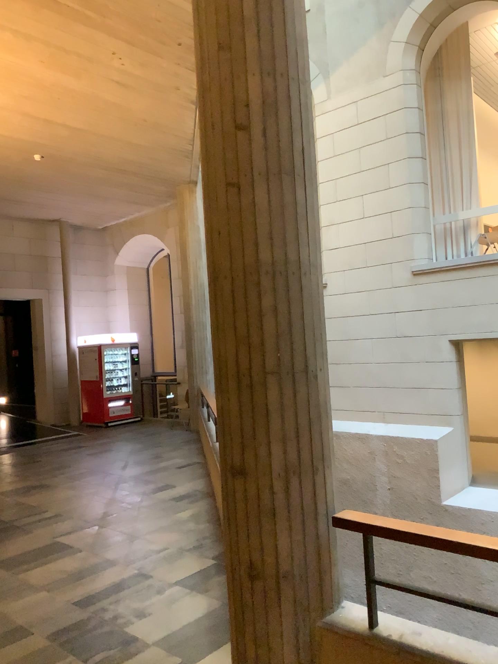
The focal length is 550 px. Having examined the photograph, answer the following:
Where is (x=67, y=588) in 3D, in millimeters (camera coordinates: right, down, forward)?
(-1259, 1842, 3852)

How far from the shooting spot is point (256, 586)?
7.77 ft

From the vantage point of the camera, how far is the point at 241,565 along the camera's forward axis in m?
2.40

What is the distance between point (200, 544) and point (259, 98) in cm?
355

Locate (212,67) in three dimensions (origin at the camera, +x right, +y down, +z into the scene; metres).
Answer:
(-0.16, -1.14, 2.44)

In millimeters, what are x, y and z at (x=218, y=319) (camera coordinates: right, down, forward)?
(-133, -25, 2447)

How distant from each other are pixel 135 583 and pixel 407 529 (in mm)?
2451

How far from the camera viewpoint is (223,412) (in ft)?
8.18

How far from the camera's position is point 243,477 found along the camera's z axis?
2.40 m

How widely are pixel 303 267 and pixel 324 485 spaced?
0.98 metres

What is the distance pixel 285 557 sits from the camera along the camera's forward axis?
2.33m

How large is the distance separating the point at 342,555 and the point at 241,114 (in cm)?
203

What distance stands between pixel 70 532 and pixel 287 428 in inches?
137

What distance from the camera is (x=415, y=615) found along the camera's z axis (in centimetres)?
233

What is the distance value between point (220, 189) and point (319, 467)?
1.30 metres

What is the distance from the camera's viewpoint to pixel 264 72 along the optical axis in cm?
240

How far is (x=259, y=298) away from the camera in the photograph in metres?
2.37

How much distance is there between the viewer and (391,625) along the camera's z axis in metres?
2.24
